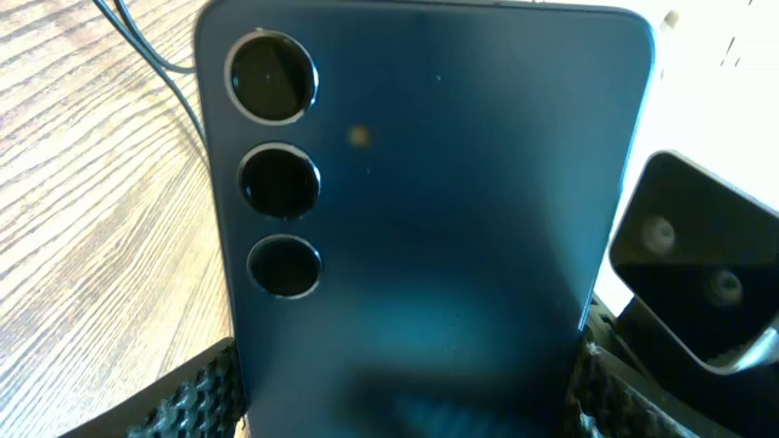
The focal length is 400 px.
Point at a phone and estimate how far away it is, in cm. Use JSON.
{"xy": [420, 123], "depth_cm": 6.9}
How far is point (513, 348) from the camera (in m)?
0.09
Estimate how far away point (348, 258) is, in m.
0.08
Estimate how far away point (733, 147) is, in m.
0.91
